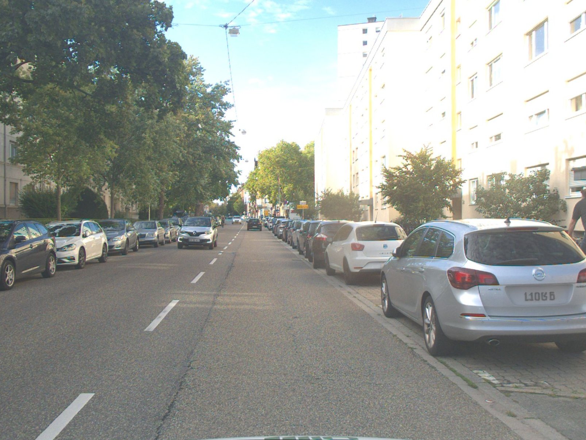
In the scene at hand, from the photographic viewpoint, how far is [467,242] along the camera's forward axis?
6189mm

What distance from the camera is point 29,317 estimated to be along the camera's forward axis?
8.66m

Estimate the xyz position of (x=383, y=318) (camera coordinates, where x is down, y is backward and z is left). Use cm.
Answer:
(147, -931, -142)

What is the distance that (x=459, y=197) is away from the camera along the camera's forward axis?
37301 millimetres

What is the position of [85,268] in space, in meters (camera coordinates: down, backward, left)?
(1.39, -17.68, 6.24)

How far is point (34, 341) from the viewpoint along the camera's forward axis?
7.12 m

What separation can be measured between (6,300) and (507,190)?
19.0 metres

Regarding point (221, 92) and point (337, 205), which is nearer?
point (337, 205)

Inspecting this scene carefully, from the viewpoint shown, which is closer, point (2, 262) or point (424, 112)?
point (2, 262)

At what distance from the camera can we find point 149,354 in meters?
6.59

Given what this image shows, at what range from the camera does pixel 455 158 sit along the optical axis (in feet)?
123

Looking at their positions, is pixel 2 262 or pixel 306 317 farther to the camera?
pixel 2 262

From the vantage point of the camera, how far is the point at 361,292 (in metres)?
12.7

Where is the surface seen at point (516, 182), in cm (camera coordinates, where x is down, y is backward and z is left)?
(-138, -2285, -856)

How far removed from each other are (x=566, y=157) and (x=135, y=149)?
2914 cm

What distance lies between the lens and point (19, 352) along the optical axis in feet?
21.6

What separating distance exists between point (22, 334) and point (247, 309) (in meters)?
3.68

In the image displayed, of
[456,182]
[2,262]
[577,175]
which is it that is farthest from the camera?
[456,182]

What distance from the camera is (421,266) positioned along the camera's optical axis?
7.47 metres

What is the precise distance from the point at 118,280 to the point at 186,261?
6235 millimetres

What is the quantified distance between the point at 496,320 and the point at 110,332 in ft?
15.9

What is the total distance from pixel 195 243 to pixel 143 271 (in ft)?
41.1

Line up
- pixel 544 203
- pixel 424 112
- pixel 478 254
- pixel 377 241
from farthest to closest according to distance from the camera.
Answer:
pixel 424 112 > pixel 544 203 > pixel 377 241 > pixel 478 254
